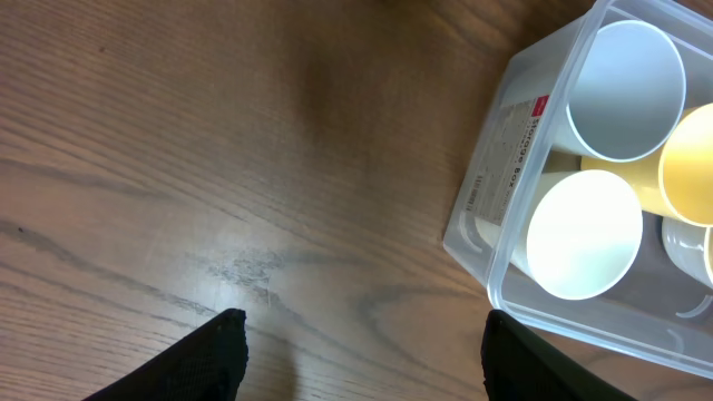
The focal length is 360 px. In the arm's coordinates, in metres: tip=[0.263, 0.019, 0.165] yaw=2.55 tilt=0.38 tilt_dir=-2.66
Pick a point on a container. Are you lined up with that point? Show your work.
Container: at (647, 319)
Spot straight below the gripper: (312, 219)
Error right in the image ≈ 0.308 m
Error up in the image ≈ -0.099 m
Image right, in the arm's axes = (cos(yaw), sin(yaw)) = (cos(2.55), sin(2.55)) = (-0.830, 0.558)
Image up, in the arm's axes = (-sin(yaw), cos(yaw)) = (-0.558, -0.830)
Move = error right · image right + error up · image up = 0.308 · (-0.830, 0.558) + (-0.099) · (-0.558, -0.830) = (-0.200, 0.254) m
New position = tip + move = (0.263, 0.019) + (-0.200, 0.254) = (0.063, 0.273) m
Length of the move = √((-0.200)² + 0.254²) = 0.323 m
Lined up (within 0.02 m)? 0.323 ≥ 0.02, so no
